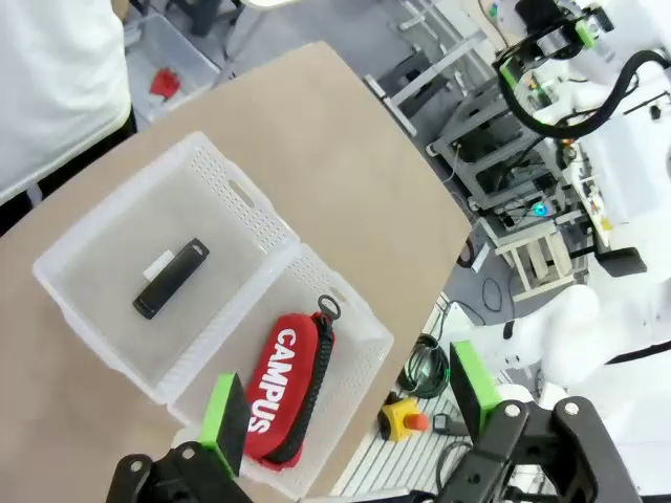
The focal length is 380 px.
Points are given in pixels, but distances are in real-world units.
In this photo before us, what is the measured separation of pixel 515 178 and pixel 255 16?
2.050 meters

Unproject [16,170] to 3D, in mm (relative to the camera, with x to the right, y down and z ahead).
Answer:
(-471, -128, 407)

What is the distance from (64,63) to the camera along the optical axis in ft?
1.179

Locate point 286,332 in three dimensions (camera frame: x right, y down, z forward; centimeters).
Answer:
(-6.8, 10.4, 51.6)

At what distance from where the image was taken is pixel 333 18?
2375mm

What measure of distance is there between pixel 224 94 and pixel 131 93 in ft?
3.607

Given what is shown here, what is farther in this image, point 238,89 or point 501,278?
point 501,278

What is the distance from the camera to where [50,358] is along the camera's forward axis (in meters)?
0.356

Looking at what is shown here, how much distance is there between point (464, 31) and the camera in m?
3.519

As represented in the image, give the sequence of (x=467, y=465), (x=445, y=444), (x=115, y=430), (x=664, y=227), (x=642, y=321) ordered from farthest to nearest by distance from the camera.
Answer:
(x=664, y=227) > (x=445, y=444) > (x=642, y=321) > (x=115, y=430) > (x=467, y=465)

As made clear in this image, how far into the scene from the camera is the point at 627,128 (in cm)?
170.1

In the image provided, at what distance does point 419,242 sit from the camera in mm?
795

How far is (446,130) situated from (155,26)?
1870mm

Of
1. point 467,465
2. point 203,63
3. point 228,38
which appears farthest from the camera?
point 228,38

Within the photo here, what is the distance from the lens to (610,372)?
2330 millimetres

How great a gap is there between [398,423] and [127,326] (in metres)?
0.559

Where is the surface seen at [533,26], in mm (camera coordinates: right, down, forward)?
(223, -261, 334)

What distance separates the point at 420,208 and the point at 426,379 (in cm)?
40.2

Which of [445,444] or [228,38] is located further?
[228,38]

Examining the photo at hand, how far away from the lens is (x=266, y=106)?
652 millimetres

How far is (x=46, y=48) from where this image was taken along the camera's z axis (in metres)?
0.314

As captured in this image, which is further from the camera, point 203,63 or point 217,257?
point 203,63

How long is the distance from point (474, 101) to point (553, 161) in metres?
0.737
